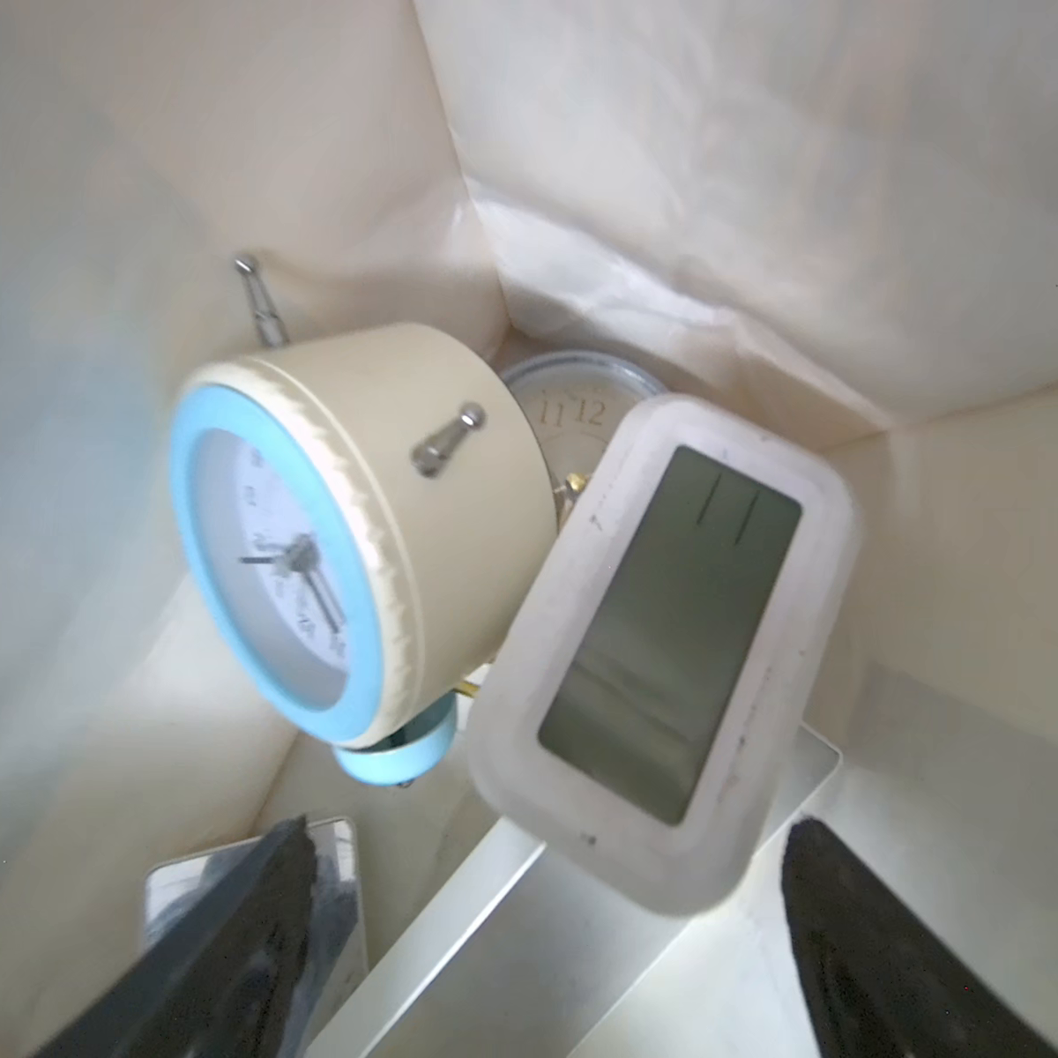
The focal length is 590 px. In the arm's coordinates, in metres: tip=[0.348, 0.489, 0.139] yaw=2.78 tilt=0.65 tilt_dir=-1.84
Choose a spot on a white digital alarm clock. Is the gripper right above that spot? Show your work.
White digital alarm clock: pixel (639, 707)
Going straight down, the gripper lands at: (555, 841)
Gap right in the image ≈ 0.015 m
Gap up in the image ≈ 0.021 m
Image right, in the arm's axes = (cos(yaw), sin(yaw)) = (cos(2.78), sin(2.78)) = (-0.935, 0.354)
Image up, in the arm's axes = (-sin(yaw), cos(yaw)) = (-0.354, -0.935)
Move = gap right × image right + gap up × image up = 0.015 × (-0.935, 0.354) + 0.021 × (-0.354, -0.935) = (-0.021, -0.014) m
Target = tip + move = (0.348, 0.489) + (-0.021, -0.014) = (0.327, 0.475) m
Distance to move = √((-0.021)² + (-0.014)²) = 0.025 m
Lined up (within 0.02 m)? 0.025 ≥ 0.02, so no
